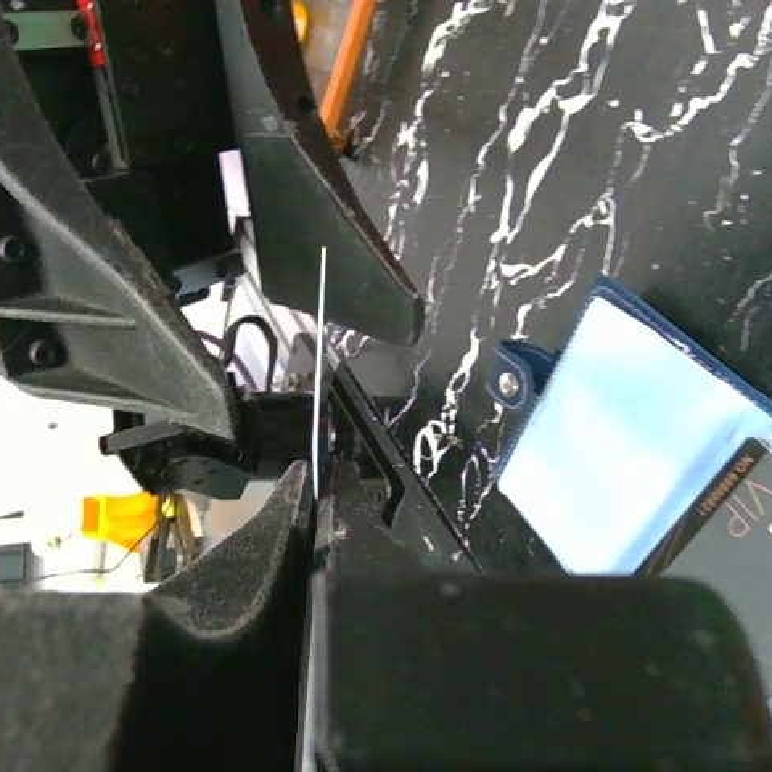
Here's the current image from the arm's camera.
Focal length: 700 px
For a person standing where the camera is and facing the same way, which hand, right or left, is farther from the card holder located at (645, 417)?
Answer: left
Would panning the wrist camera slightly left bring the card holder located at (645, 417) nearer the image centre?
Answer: no
